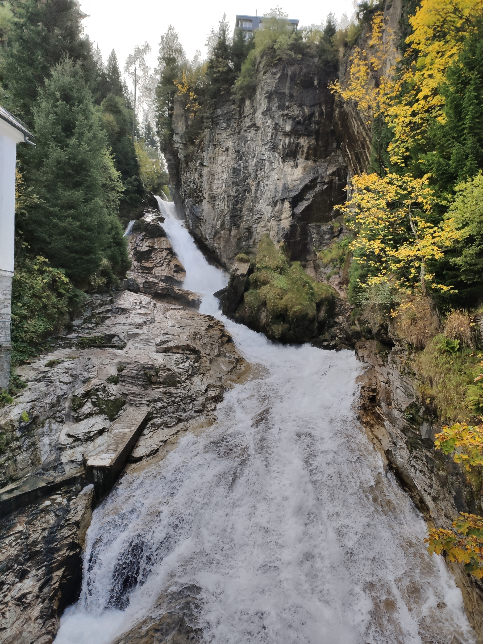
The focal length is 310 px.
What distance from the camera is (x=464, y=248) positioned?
7340 mm

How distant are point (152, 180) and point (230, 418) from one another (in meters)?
31.4

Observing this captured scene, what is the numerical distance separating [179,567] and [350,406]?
6699 mm

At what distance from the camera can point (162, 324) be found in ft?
49.4

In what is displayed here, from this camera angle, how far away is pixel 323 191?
1950 cm

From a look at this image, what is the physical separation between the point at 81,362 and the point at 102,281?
6.90m

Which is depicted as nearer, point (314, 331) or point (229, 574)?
point (229, 574)

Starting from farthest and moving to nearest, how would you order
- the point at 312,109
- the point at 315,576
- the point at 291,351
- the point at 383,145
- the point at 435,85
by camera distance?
the point at 312,109 → the point at 291,351 → the point at 383,145 → the point at 435,85 → the point at 315,576

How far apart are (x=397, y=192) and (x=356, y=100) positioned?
10679mm

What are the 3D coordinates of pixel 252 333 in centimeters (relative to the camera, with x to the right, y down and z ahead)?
(59, 65, 1680)

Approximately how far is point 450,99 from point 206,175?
62.3 feet

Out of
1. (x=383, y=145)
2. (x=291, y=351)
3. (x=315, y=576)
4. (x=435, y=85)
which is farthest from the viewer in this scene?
(x=291, y=351)

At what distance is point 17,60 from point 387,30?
18225 mm

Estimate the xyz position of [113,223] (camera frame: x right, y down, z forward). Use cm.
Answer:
(-720, -549, 1714)

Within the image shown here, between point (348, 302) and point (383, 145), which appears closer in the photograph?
point (383, 145)

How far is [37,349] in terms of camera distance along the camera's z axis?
34.3ft

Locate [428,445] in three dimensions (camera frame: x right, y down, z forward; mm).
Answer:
(4379, 2880, 7148)

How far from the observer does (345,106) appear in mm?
17984

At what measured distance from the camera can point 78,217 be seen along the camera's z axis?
12727mm

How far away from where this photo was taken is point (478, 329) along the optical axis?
22.9 feet

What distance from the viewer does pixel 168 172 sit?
2911 cm

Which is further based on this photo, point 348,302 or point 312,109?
point 312,109

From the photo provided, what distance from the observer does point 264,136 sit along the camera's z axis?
67.6 feet
